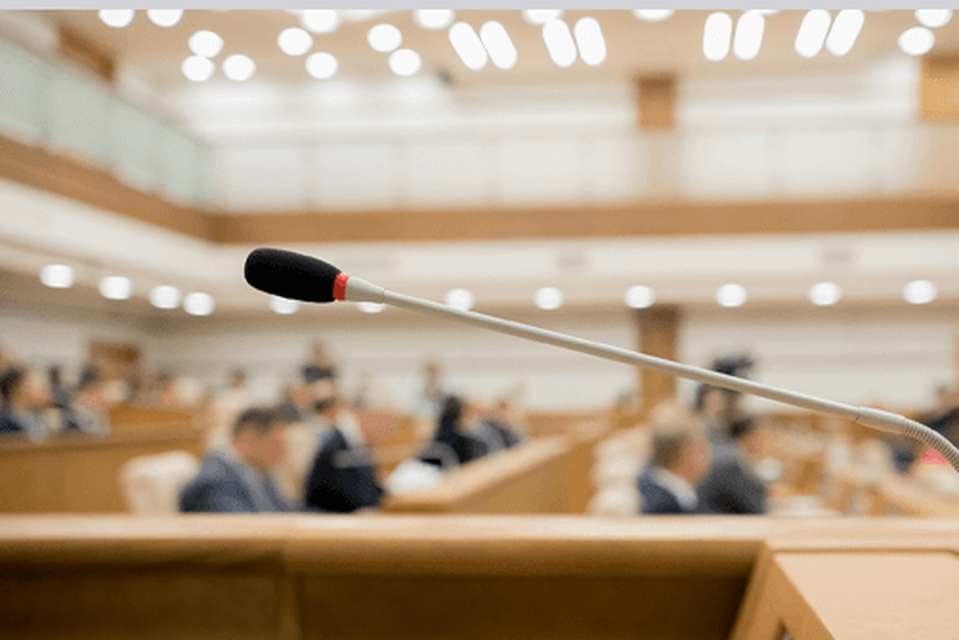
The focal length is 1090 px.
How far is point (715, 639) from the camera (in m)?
0.672
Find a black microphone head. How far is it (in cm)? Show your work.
Position in the image: (291, 276)
Edges: (245, 264), (333, 285)
Apparent size = sqrt((333 - 245)^2 + (285 - 264)^2) = 90 px
Actual size: about 4.3 cm
Depth = focal length * actual size / apparent size = 1090 * 4.3 / 90 = 52.1 cm
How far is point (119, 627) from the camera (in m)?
0.683
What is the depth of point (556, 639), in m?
0.675
